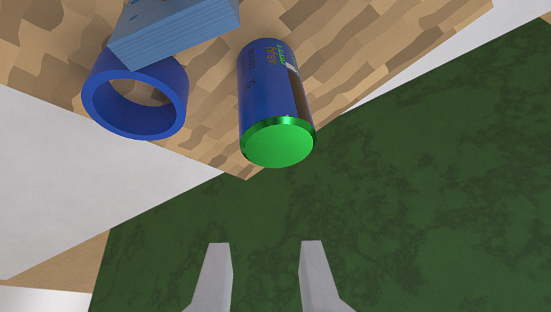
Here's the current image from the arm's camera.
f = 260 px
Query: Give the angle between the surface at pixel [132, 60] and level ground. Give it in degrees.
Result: 0°.
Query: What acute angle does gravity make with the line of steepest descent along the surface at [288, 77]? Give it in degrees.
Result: 0°.
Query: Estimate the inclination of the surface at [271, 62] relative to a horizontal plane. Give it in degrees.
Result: 90°.
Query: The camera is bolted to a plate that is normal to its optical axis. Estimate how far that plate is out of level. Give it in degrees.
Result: 53°.
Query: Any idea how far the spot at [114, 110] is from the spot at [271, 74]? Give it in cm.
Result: 18.5 cm.
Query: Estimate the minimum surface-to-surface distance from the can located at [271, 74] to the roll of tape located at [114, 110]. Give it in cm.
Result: 5.6 cm.
